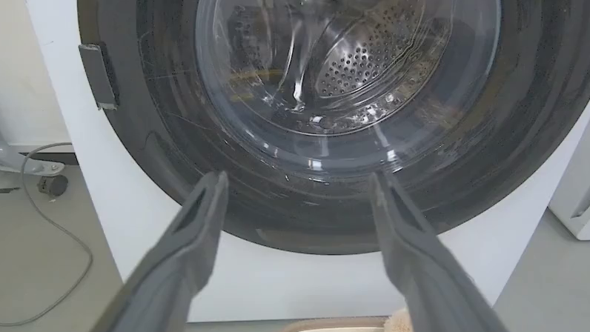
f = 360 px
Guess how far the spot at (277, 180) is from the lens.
17 in

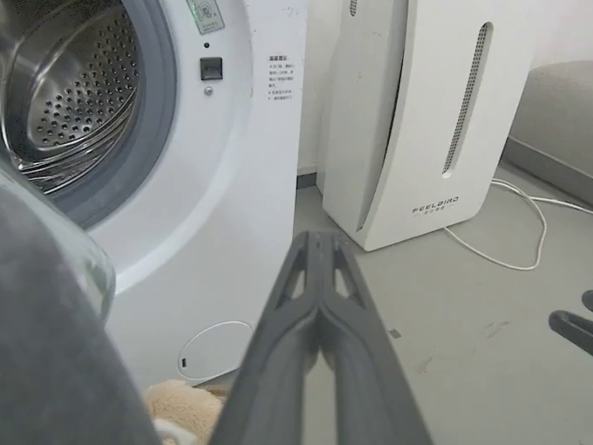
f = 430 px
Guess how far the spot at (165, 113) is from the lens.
17 in

